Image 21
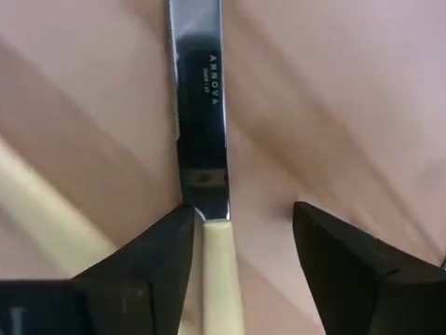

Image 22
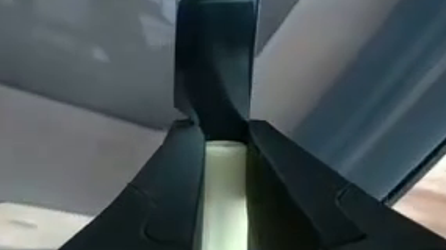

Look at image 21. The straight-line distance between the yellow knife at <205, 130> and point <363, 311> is 2.5 inches.
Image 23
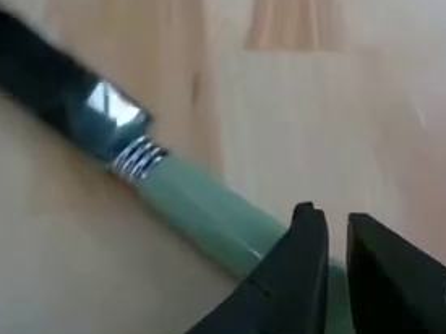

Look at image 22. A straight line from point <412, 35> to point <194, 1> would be 6.6 inches long.
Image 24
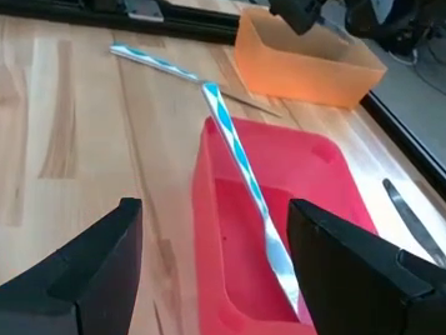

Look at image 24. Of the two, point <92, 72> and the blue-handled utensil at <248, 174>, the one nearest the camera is the blue-handled utensil at <248, 174>.
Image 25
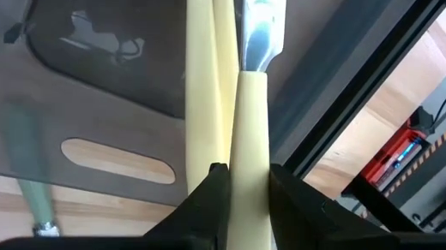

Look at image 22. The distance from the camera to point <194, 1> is 3.9 inches.
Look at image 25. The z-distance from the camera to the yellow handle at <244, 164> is 3.8 inches.
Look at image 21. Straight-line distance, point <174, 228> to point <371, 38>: 3.3 inches.
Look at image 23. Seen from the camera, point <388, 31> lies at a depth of 6.0 inches.
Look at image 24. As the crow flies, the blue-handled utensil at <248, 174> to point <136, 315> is 5.2 inches.
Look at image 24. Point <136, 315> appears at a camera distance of 10.6 inches.
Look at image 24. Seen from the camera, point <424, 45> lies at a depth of 140.0 inches.
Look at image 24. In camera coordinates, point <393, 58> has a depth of 130.6 inches.
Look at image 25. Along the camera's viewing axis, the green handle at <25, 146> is 7.1 inches out.
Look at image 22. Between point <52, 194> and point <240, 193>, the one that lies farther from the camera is point <52, 194>.
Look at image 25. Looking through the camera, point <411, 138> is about 47.8 inches away.
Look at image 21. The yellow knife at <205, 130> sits 3.7 inches from the camera.
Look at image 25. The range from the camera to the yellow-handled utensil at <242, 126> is 3.8 inches.
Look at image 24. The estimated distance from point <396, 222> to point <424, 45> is 143.4 inches.
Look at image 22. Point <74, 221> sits 10.1 inches from the camera.
